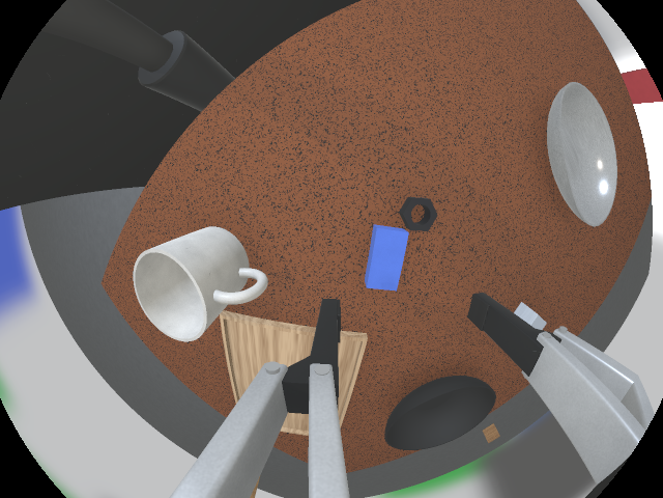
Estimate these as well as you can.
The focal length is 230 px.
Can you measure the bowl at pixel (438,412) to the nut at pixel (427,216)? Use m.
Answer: 0.351
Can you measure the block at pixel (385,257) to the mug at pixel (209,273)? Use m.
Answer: 0.160
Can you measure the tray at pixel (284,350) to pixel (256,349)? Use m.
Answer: 0.040
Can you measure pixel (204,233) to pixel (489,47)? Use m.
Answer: 0.416
